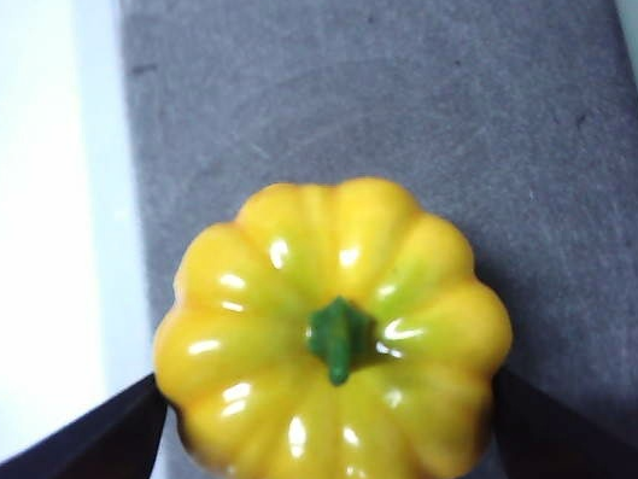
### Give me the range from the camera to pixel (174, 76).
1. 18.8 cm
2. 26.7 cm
1. 18.8 cm

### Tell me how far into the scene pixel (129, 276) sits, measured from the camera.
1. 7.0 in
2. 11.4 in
1. 7.0 in

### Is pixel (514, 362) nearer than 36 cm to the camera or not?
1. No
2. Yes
2. Yes

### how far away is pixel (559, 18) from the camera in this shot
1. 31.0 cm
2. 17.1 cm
2. 17.1 cm

